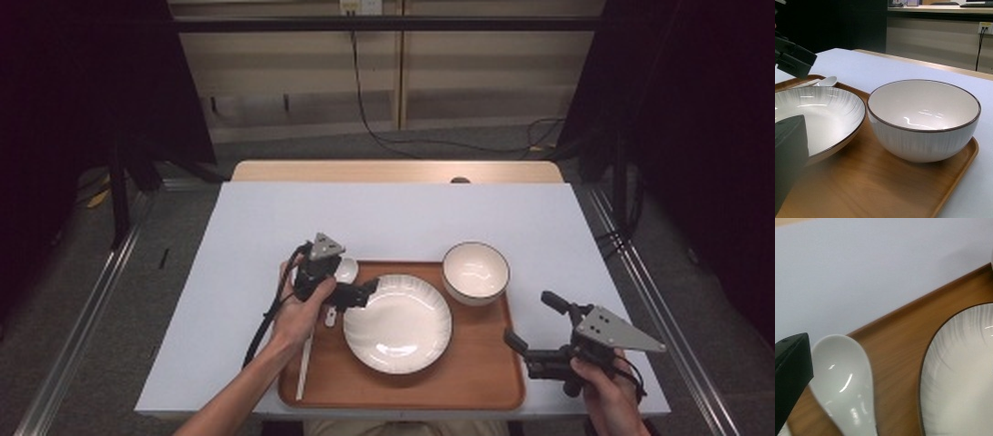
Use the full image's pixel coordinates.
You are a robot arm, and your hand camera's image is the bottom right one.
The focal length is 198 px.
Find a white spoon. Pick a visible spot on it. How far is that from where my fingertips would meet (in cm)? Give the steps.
Where the fingertips would meet: pixel (900, 340), depth ≈ 11.4 cm
White spoon: pixel (843, 386), depth ≈ 13.3 cm
Forward = object depth - fingertip depth = 13.3 - 11.4 = 1.9 cm
Right of the fingertips ≈ -3.7 cm
Down from the fingertips ≈ 3.3 cm
Straight-line distance = √(forward² + right² + down²) = √(1.9² + (-3.7)² + 3.3²) = 5.3 cm
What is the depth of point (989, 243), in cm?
30.9
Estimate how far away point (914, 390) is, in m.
0.148
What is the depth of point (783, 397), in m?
0.067
